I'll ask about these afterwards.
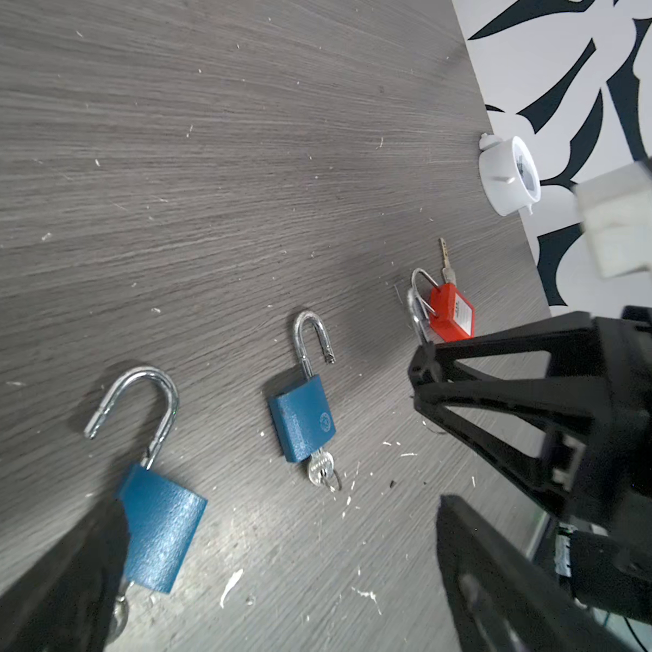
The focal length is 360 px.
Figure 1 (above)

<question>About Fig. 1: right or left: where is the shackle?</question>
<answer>left</answer>
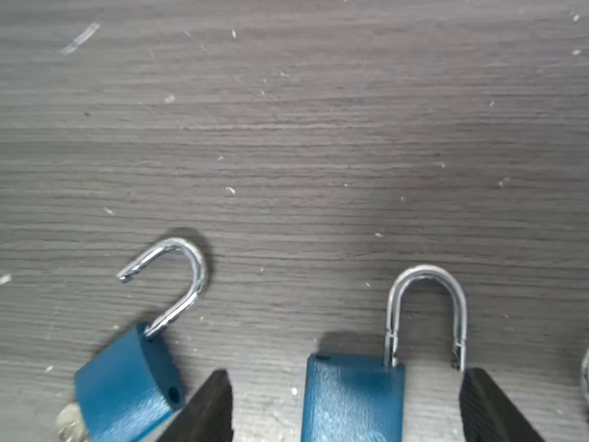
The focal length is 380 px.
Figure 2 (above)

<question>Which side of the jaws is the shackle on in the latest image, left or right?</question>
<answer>right</answer>
